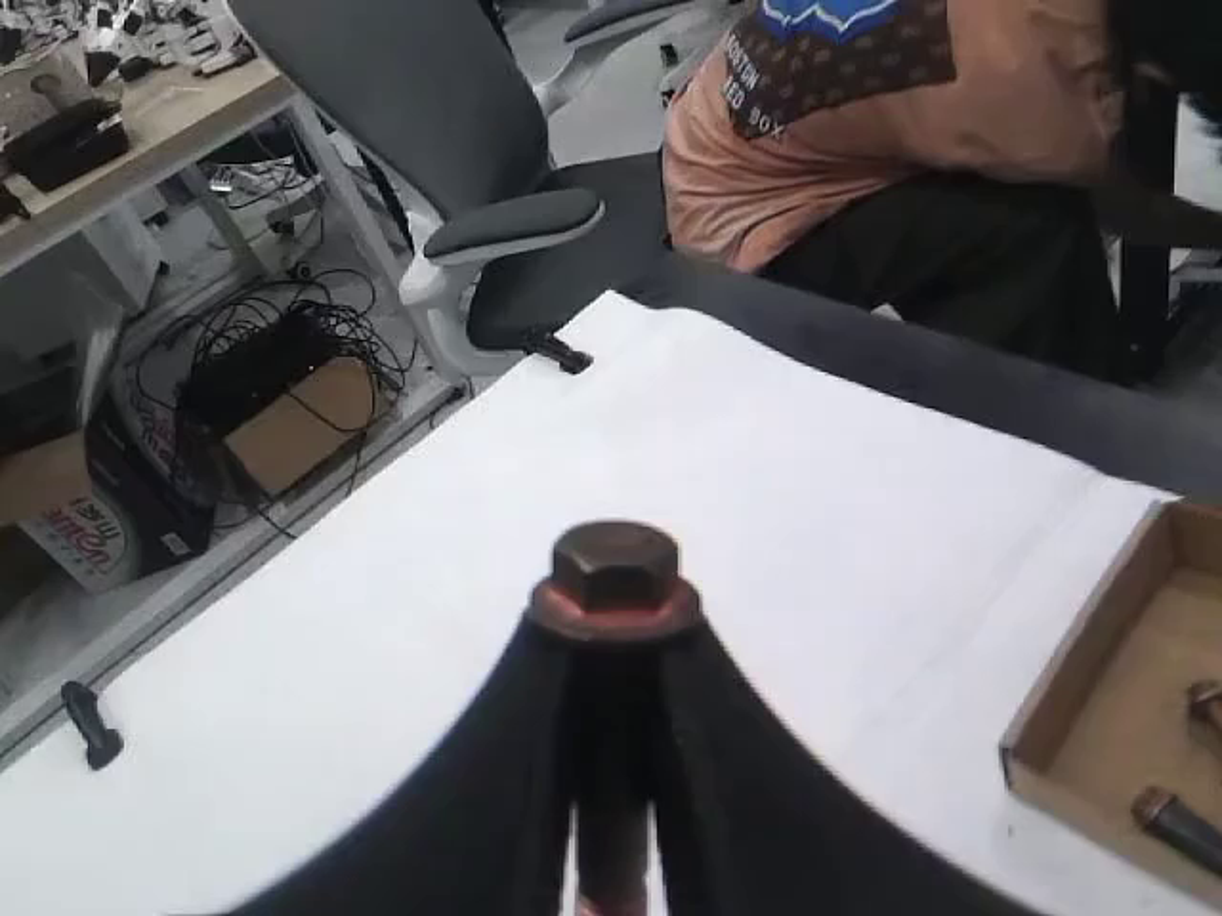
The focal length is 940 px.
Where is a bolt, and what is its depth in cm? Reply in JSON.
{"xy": [608, 563], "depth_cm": 10.7}
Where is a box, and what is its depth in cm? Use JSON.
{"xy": [1100, 733], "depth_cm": 39.1}
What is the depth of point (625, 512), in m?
0.578
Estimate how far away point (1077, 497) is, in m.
0.480
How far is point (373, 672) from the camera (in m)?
0.551
